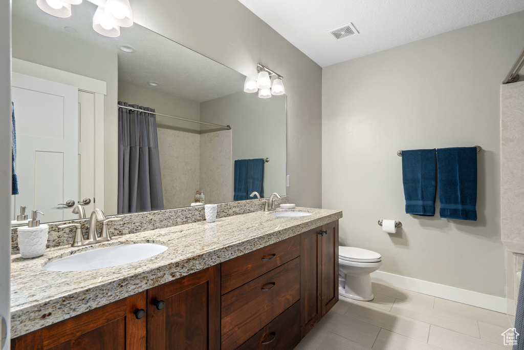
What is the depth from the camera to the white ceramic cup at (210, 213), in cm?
159.1
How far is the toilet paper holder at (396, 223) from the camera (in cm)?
262.4
